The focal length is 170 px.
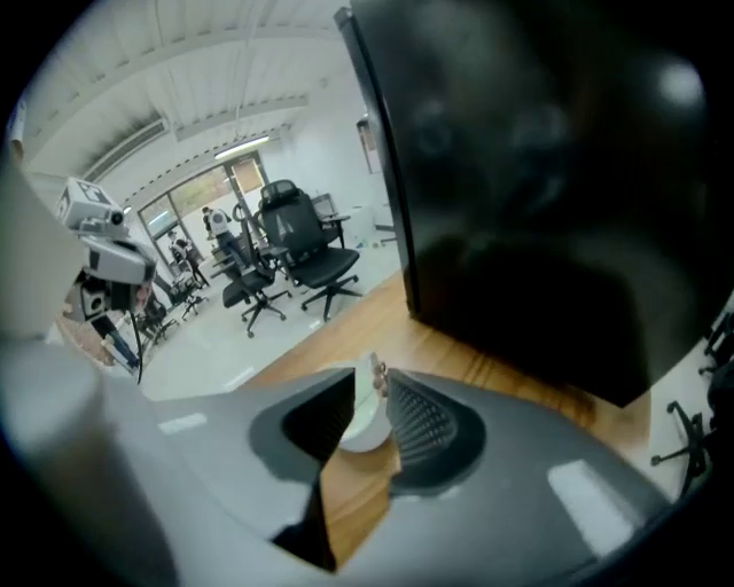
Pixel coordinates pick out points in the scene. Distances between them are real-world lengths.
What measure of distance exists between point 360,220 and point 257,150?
12.837 ft

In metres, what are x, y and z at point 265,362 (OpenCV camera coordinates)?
(-0.871, 0.627, 1.284)

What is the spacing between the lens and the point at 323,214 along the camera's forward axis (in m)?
3.642

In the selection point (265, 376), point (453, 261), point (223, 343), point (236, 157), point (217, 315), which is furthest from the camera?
point (236, 157)

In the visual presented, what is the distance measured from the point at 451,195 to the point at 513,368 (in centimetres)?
24.8

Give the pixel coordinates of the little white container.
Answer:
[358,428]

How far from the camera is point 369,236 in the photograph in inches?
110.16

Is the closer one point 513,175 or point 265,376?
point 513,175

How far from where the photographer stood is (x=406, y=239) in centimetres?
23.3

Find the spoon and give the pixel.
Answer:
(375, 370)

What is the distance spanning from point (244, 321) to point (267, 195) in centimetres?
147.0

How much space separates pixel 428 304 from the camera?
276 millimetres

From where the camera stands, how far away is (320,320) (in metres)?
1.526

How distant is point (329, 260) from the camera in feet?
4.510

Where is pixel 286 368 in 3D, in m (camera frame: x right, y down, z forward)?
(-0.158, 0.153, 0.299)

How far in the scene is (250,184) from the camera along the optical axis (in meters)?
3.725

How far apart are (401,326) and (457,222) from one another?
21.0 cm

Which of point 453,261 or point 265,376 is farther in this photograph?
point 265,376

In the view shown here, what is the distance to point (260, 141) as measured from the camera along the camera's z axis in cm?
279.6
